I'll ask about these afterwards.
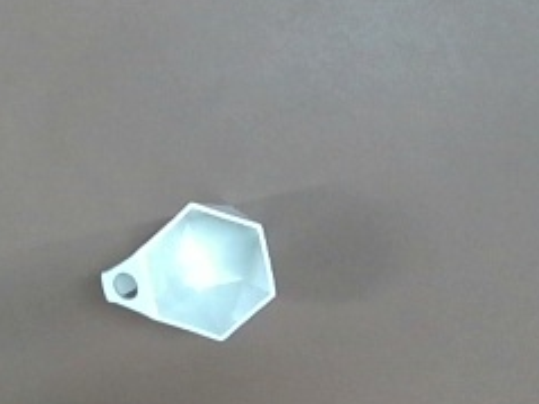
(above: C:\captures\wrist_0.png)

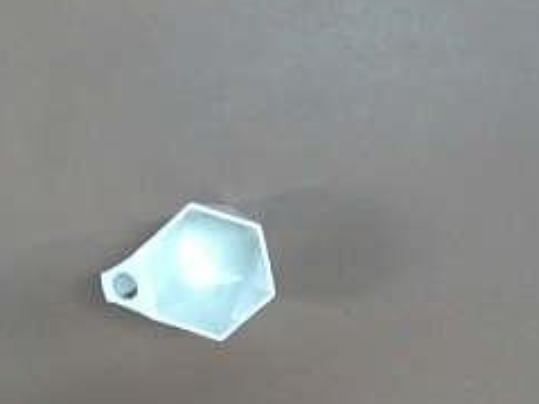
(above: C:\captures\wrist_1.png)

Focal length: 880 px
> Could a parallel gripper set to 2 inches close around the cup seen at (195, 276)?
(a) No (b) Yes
(a) No
